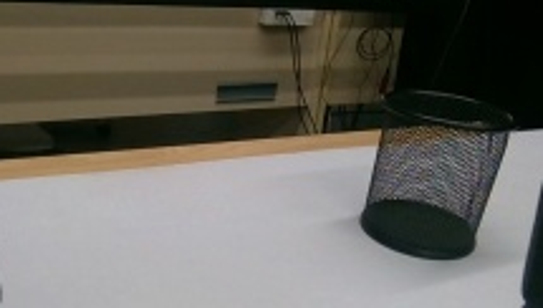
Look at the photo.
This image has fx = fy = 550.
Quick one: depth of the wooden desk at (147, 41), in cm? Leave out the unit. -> 148.9
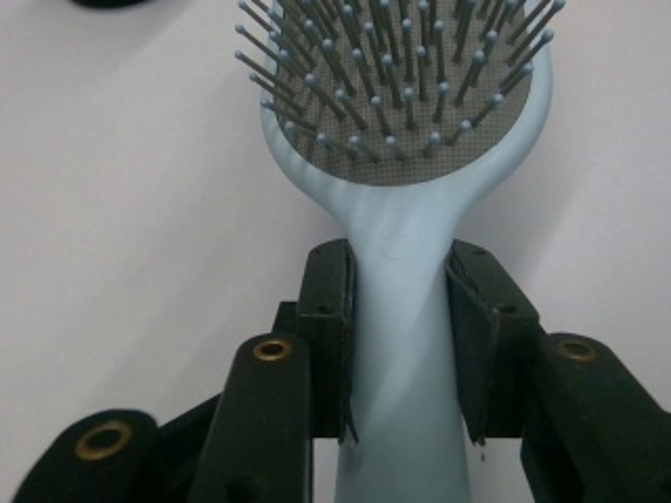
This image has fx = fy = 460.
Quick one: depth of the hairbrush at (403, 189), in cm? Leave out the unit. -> 9.2
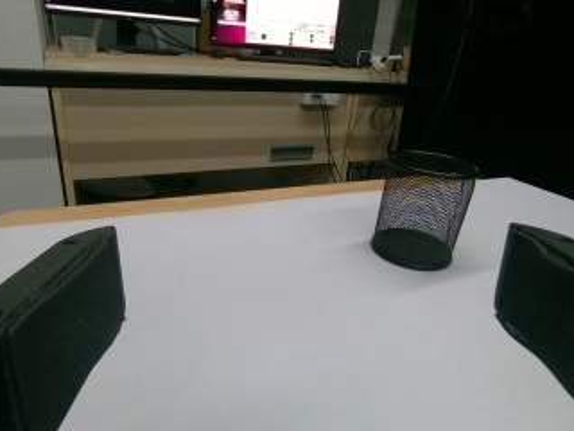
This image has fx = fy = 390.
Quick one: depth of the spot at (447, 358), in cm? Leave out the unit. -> 27.1
